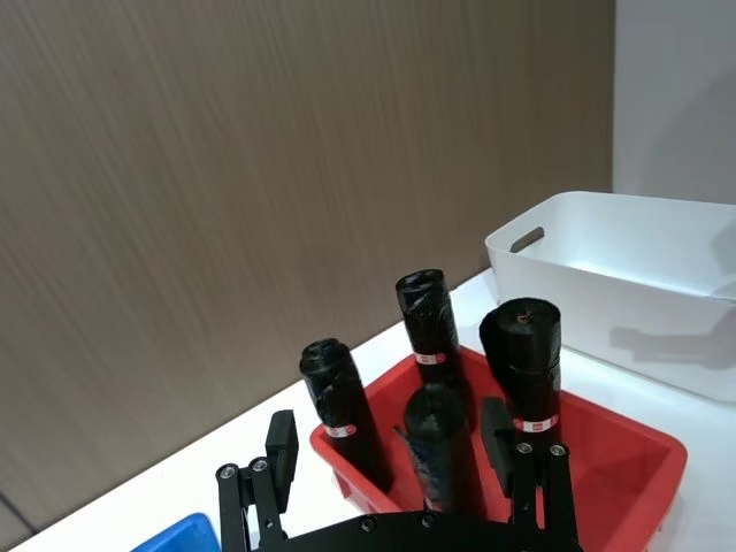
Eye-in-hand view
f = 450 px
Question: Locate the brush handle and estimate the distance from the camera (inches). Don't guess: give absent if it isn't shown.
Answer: absent

